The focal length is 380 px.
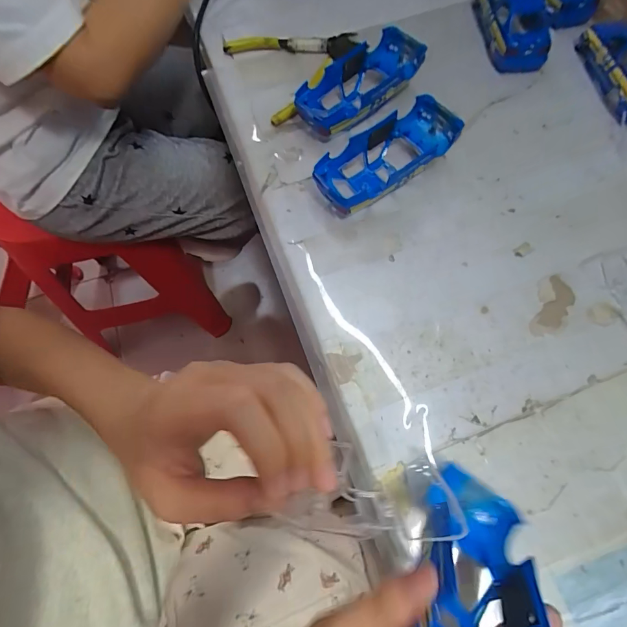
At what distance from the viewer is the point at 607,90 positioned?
0.38 metres

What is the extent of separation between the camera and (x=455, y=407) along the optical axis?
26.2 cm

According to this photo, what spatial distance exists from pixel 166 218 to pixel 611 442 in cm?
61.0

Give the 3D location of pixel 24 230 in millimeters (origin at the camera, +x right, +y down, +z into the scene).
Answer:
(-497, -143, 647)

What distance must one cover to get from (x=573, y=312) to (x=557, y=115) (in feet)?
0.72

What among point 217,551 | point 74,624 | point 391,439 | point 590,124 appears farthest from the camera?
point 217,551

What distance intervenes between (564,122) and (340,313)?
30.5 centimetres

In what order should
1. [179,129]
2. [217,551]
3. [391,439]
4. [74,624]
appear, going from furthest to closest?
[179,129]
[217,551]
[74,624]
[391,439]

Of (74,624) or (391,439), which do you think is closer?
(391,439)

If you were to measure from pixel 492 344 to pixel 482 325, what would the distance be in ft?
0.05

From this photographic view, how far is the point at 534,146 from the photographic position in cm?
35.9

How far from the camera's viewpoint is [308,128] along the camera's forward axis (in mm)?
368

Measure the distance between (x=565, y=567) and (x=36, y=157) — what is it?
683mm

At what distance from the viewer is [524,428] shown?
256 millimetres

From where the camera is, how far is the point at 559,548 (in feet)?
0.75

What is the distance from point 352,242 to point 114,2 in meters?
0.39

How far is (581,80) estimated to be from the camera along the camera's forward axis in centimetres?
39.2

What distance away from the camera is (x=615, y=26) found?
1.247 ft

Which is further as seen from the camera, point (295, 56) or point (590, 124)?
point (295, 56)

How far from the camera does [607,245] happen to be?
309mm

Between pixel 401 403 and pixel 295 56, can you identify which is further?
pixel 295 56

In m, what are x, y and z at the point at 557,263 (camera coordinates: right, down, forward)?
(0.198, -0.040, 0.306)

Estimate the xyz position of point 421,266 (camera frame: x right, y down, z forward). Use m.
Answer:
(0.088, -0.038, 0.308)
